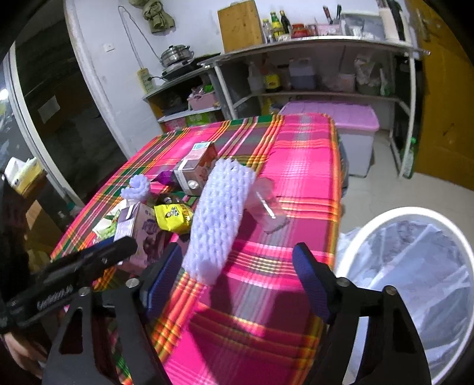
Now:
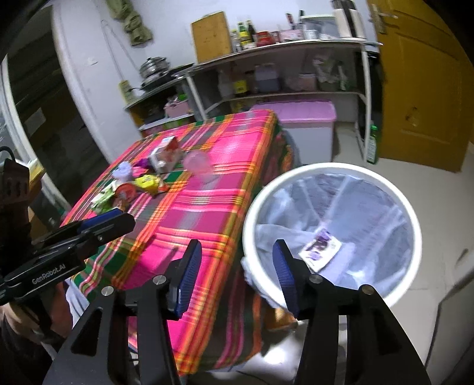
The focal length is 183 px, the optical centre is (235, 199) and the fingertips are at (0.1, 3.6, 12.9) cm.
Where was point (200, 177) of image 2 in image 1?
[258, 219]
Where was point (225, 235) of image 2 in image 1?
[313, 336]
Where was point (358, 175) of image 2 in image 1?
[437, 223]
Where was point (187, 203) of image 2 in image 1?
[245, 267]
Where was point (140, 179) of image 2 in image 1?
[162, 210]
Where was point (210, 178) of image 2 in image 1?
[275, 223]
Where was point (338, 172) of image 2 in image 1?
[422, 220]
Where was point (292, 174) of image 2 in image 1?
[379, 223]
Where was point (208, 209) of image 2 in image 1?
[283, 287]
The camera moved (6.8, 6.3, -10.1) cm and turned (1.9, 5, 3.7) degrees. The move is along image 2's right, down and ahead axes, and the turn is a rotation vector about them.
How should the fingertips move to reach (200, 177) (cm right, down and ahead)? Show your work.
Same point in image 1: (258, 219)
Lens distortion: small
With the camera's turn undone = (258, 219) rotated by (-1.9, -5, -3.7) degrees = (243, 224)
Disparity in y = 224 - 177 = 47 px
Pixels from centre = 224 - 199 = 25 px
Depth = (focal length * move down - pixels from centre * move ahead) / disparity = (183 * 6.3 - 25 * (-10.1)) / 47 = (1152.9 - (-252.5)) / 47 = 1405.4 / 47 = 29.9 cm
Right of the camera: about -5.9 cm
Down from the camera: about -3.5 cm
Offset = (right, down, depth) - fingertips = (-5.9, -3.5, 29.9) - (0.1, 3.6, 12.9) = (-6.0, -7.1, 17.0) cm
Would closing now pinch that exact spot? no
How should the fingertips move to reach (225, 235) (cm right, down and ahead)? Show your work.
Same point in image 1: (313, 336)
Lens distortion: too large to triangulate
Estimated depth: about 20.4 cm
Right of the camera = (x - centre x) * depth / focal length = (225 - 235) * 20.4 / 183 = -1.1 cm
Down from the camera = (y - centre y) * depth / focal length = (235 - 199) * 20.4 / 183 = 4.0 cm
Offset = (right, down, depth) - fingertips = (-1.1, 4.0, 20.4) - (0.1, 3.6, 12.9) = (-1.2, 0.4, 7.5) cm
Would closing now pinch that exact spot? no
